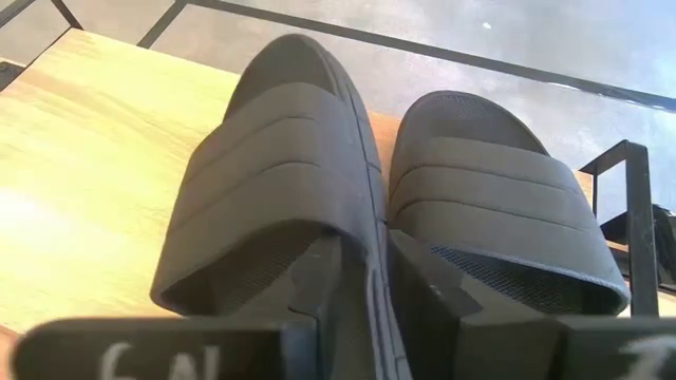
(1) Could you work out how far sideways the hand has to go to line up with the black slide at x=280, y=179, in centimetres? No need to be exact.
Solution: 3 centimeters left
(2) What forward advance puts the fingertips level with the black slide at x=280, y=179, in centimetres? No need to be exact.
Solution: ~1 centimeter
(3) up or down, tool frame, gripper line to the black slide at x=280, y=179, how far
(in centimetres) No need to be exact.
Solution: 2 centimeters up
